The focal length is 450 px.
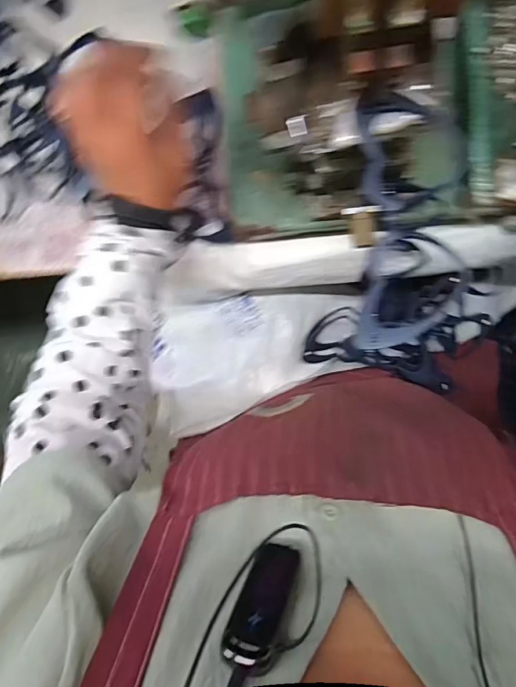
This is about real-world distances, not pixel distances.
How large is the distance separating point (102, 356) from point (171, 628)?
20.6cm

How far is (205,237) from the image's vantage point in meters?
0.459

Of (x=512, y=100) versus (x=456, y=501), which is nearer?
(x=456, y=501)

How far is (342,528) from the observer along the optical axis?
0.846 feet

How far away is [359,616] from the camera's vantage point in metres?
0.221

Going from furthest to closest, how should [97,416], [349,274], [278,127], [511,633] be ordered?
[349,274] > [97,416] > [278,127] > [511,633]

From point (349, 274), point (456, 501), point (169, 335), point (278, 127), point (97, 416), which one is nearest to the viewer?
point (456, 501)

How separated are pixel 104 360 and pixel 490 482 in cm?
28.5

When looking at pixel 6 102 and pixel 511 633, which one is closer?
pixel 511 633

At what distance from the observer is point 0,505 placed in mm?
314

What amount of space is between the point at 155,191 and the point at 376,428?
0.763 feet

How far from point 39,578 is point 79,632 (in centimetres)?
4.6

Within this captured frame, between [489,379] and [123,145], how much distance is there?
54.6cm

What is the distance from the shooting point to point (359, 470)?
0.932ft

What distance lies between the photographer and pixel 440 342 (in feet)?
1.781

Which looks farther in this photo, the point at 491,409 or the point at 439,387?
the point at 491,409

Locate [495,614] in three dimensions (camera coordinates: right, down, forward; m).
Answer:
(0.112, 0.128, 0.215)

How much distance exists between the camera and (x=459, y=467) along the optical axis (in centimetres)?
28.3

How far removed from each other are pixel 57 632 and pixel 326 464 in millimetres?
167

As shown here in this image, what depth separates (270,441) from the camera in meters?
0.308

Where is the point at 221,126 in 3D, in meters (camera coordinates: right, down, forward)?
(-0.037, -0.220, 0.461)

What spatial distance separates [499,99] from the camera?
366 mm

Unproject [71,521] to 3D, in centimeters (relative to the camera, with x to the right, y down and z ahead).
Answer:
(-11.2, 10.7, 27.4)
